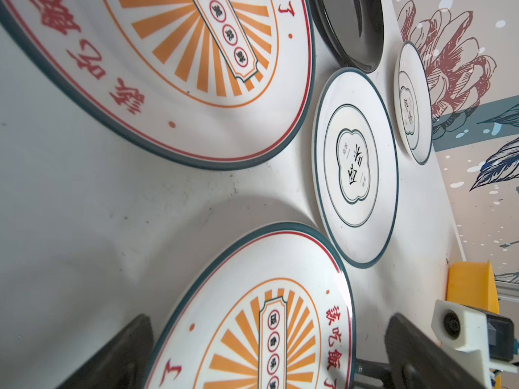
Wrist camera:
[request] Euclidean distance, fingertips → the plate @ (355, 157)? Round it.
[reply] The straight-line distance between the gripper tips and the plate @ (355, 157) is 8 inches.
